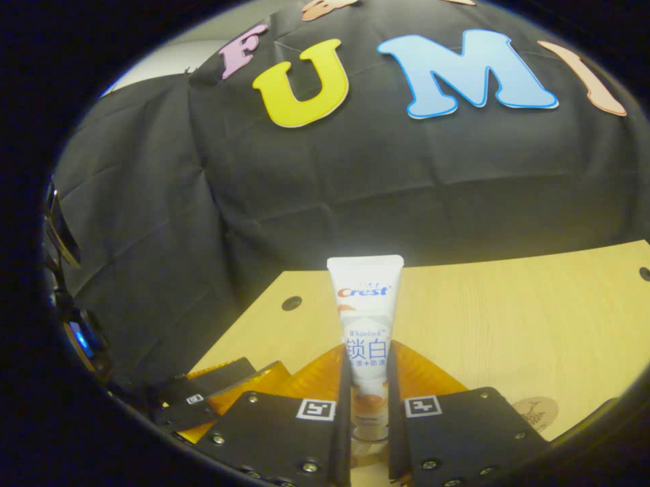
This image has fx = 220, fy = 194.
The estimated distance from the upright toothpaste located at (365,304) to the surface at (224,314) is 928 mm.
Comparing how far the upright toothpaste located at (365,304) and the surface at (515,320) are from the camera, the farther is the surface at (515,320).
The z-distance from the camera to the surface at (437,325) is 289 mm.
The range from the camera to the surface at (183,265) is 726 mm.
The z-distance from the camera to the surface at (372,402) is 109 mm.
The distance from the camera to the surface at (227,169) is 737 mm.
The vector from the surface at (437,325) to the surface at (183,265) has a length of 864 mm.
In the real scene, the surface at (227,169) and the surface at (340,302) are separated by 818 mm, point to point.
